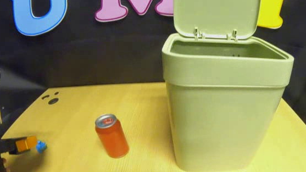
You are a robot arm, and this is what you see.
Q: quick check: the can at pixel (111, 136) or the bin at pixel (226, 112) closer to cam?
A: It's the bin.
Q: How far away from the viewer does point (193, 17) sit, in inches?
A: 13.8 inches, roughly.
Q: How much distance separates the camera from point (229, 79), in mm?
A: The depth is 216 millimeters.
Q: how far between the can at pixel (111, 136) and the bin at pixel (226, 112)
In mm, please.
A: ~255 millimeters
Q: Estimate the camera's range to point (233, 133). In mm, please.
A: I'd estimate 262 millimeters.
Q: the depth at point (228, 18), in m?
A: Estimated at 0.337 meters.
